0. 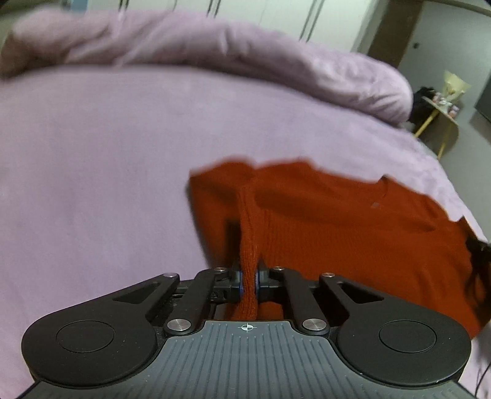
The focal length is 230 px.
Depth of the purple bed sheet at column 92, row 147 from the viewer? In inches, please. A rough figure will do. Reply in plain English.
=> Looks like 10 in.
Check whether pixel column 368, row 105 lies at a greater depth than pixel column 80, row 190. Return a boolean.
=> true
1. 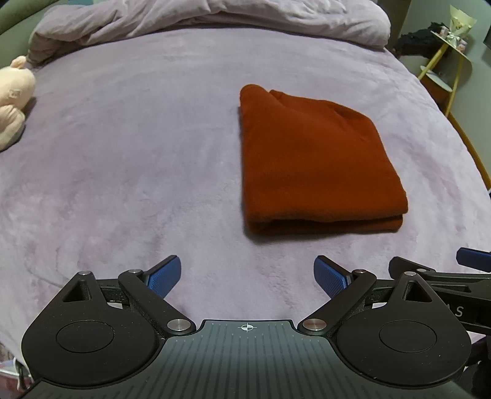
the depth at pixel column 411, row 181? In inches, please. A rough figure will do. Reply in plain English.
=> The camera is 13 in from pixel column 411, row 181.
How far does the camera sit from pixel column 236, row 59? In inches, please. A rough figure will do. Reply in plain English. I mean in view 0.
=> Its depth is about 23 in.
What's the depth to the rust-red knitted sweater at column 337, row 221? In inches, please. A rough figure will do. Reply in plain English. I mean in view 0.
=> About 8 in.
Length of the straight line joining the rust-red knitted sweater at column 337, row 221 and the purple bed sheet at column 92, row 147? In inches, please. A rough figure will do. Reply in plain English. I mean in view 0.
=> About 12 in, straight-line.
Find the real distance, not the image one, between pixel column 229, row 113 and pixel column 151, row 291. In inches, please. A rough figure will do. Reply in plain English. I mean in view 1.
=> ~14 in
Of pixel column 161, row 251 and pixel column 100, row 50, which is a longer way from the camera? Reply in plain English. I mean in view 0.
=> The farther one is pixel column 100, row 50.
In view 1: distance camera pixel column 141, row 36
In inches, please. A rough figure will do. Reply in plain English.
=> Maybe 25 in.
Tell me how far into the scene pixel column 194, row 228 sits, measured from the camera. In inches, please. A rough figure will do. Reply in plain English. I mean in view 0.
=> It's roughly 8 in from the lens.
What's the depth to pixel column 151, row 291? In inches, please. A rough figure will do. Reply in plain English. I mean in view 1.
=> I'd say 3 in.
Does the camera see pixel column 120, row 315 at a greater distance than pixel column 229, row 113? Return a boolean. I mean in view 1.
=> false
